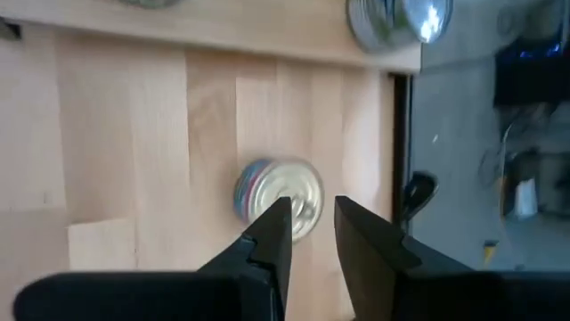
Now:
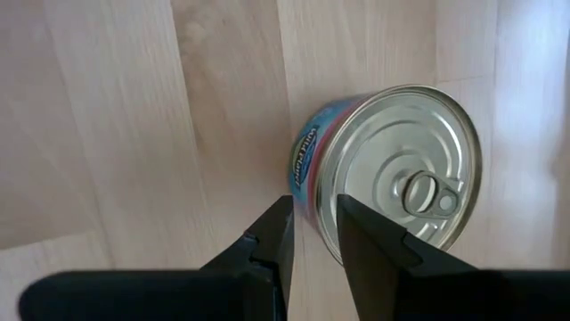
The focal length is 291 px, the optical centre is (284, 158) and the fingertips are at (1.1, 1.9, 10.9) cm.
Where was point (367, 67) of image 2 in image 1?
[276, 142]
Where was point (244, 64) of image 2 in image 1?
[217, 138]
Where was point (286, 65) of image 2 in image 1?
[237, 139]
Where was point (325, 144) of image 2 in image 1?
[252, 185]
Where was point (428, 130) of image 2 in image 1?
[298, 177]
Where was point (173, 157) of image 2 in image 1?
[176, 181]
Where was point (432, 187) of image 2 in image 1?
[301, 205]
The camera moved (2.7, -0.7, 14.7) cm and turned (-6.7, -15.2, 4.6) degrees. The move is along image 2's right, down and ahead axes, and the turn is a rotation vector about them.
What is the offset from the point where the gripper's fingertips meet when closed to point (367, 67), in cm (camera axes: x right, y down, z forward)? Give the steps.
Same point in image 1: (276, 142)
Lens distortion: small
Corrected for the turn = (276, 142) rotated by (6.7, 15.2, -4.6) degrees = (352, 104)
Parallax in y = 104 − 67 = 37 px
Pixels from centre = 104 − 158 = -54 px
Depth = (focal length × move down − pixels from centre × move ahead) / parallax = (291 × (-0.7) − (-54) × 14.7) / 37 = (-203.7 − (-793.8)) / 37 = 590.1 / 37 = 15.9 cm
Right of the camera = (x − centre x) × depth / focal length = (367 − 284) × 15.9 / 291 = 4.5 cm
Down from the camera = (y − centre y) × depth / focal length = (67 − 158) × 15.9 / 291 = -5.0 cm
From the fingertips = (right, down, depth) − fingertips = (4.5, -5.0, 15.9) − (1.1, 1.9, 10.9) = (3.4, -6.9, 5.0) cm
Between the fingers? no
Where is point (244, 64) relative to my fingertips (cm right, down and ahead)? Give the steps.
Same point in image 1: (217, 138)
Lens distortion: small
Corrected for the turn = (217, 138) rotated by (6.7, 15.2, -4.6) degrees = (292, 107)
Parallax in x = 292 − 244 = 48 px
Pixels from centre = 292 − 284 = 8 px
Depth = (focal length × move right − pixels from centre × move ahead) / parallax = (291 × 2.7 − 8 × 14.7) / 48 = (785.7 − 117.6) / 48 = 668.1 / 48 = 13.9 cm
Right of the camera = (x − centre x) × depth / focal length = (244 − 284) × 13.9 / 291 = -1.9 cm
Down from the camera = (y − centre y) × depth / focal length = (64 − 158) × 13.9 / 291 = -4.5 cm
From the fingertips = (right, down, depth) − fingertips = (-1.9, -4.5, 13.9) − (1.1, 1.9, 10.9) = (-3.0, -6.4, 3.0) cm
Between the fingers? no
